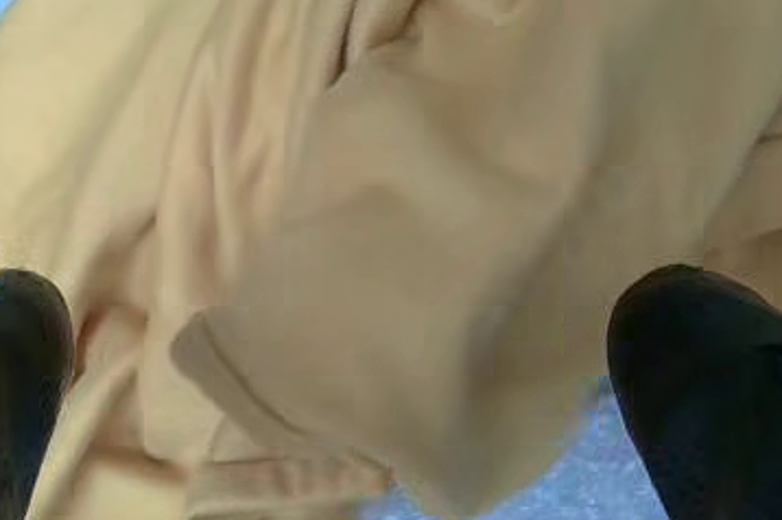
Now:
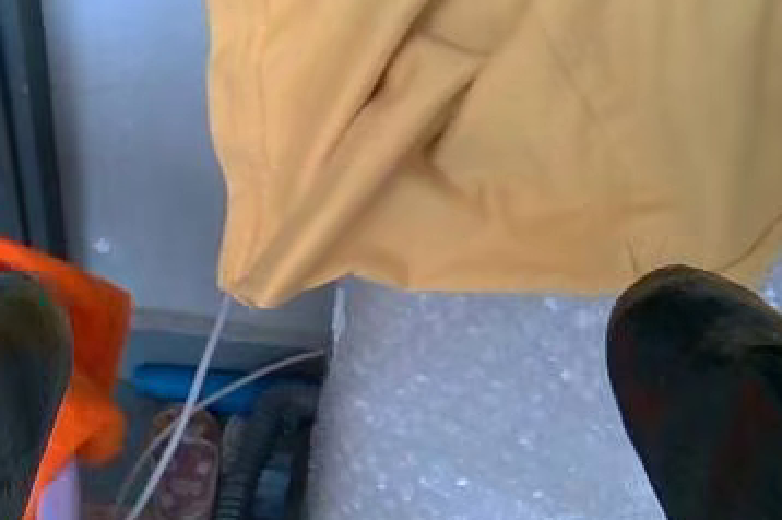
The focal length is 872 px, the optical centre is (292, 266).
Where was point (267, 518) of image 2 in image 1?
out of view
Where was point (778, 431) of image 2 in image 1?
on the gripper
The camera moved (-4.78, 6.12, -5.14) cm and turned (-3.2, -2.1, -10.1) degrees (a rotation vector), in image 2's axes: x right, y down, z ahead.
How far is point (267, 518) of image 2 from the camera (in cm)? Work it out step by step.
Match in image 1: out of view, so can't triangulate
Estimated depth ≈ 94.2 cm
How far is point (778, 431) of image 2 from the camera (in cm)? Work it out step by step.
Match in image 1: it moves with the camera, so can't triangulate
Estimated depth ≈ 7.0 cm
